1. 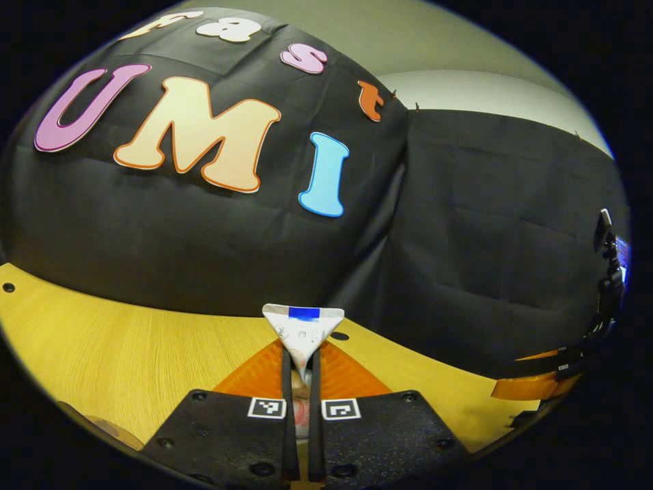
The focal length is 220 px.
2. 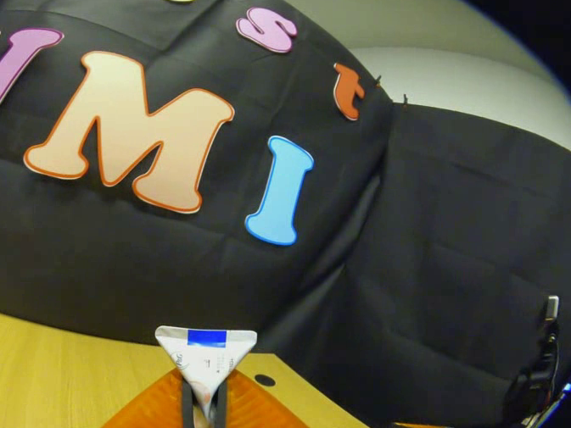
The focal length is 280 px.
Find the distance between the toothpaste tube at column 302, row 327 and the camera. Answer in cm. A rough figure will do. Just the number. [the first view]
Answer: 13
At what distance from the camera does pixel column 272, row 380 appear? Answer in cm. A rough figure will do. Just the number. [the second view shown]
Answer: 54
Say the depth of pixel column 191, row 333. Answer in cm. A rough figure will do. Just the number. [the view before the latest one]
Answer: 34
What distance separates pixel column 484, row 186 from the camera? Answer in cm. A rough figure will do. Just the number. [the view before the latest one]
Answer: 66
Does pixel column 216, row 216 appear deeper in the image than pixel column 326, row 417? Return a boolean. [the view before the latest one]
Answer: true
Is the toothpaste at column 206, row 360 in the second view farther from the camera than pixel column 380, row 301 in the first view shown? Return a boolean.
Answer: false
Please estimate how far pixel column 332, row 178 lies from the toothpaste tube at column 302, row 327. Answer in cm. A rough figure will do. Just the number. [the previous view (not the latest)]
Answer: 60
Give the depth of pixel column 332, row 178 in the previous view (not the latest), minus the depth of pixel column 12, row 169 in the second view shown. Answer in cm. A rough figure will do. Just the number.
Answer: 38
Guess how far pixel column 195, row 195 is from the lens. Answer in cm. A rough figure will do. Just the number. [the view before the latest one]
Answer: 40
